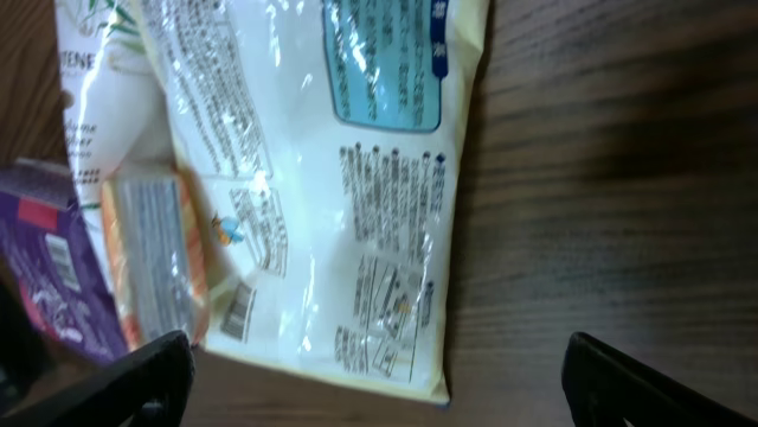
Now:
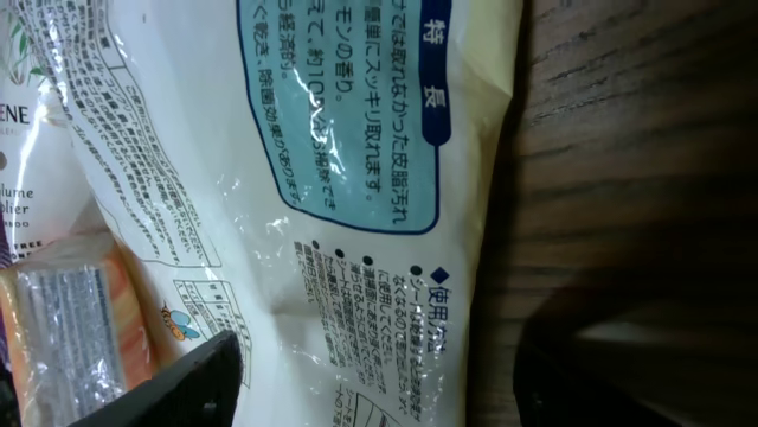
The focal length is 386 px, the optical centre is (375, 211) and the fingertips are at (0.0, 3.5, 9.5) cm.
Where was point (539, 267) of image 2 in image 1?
[497, 168]
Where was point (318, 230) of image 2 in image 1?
[361, 135]
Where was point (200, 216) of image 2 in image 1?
[264, 135]
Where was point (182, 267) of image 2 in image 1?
[239, 180]
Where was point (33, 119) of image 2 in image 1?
[97, 65]
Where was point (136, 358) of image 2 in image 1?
[196, 256]
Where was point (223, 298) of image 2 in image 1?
[269, 204]
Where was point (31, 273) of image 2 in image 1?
[126, 181]
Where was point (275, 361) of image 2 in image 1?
[308, 249]
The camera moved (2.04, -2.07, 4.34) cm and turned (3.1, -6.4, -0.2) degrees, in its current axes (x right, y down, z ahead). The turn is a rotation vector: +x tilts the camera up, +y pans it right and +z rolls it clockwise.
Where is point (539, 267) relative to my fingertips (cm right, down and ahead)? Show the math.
Match in image 1: (497, 168)
Lens distortion: small
Without the rotation = (497, 168) rotated by (-3.1, 6.4, 0.2) degrees = (546, 188)
Disparity in y = 188 − 267 = -79 px
Pixels from centre = 188 − 211 = -23 px
Depth = (focal length × move down − pixels from centre × move ahead) / disparity = (386 × (-2.07) − (-23) × 4.34) / (-79) = (-799.02 − (-99.82)) / (-79) = -699.2 / (-79) = 8.9 cm
Right of the camera = (x − centre x) × depth / focal length = (539 − 375) × 8.9 / 386 = 3.8 cm
Down from the camera = (y − centre y) × depth / focal length = (267 − 211) × 8.9 / 386 = 1.3 cm
From the fingertips = (right, down, depth) − fingertips = (3.8, 1.3, 8.9) − (0.0, 3.5, 9.5) = (3.8, -2.2, -0.6) cm
Between the fingers? no
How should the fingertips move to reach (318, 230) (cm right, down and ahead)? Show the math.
Match in image 1: (361, 135)
Lens distortion: small
Without the rotation = (361, 135) rotated by (-3.1, 6.4, 0.2) degrees = (404, 156)
Disparity in x = 404 − 318 = 86 px
Pixels from centre = 404 − 375 = 29 px
Depth = (focal length × move right − pixels from centre × move ahead) / disparity = (386 × 2.04 − 29 × 4.34) / 86 = (787.44 − 125.86) / 86 = 661.58 / 86 = 7.7 cm
Right of the camera = (x − centre x) × depth / focal length = (318 − 375) × 7.7 / 386 = -1.1 cm
Down from the camera = (y − centre y) × depth / focal length = (230 − 211) × 7.7 / 386 = 0.4 cm
From the fingertips = (right, down, depth) − fingertips = (-1.1, 0.4, 7.7) − (0.0, 3.5, 9.5) = (-1.1, -3.1, -1.8) cm
Between the fingers? no
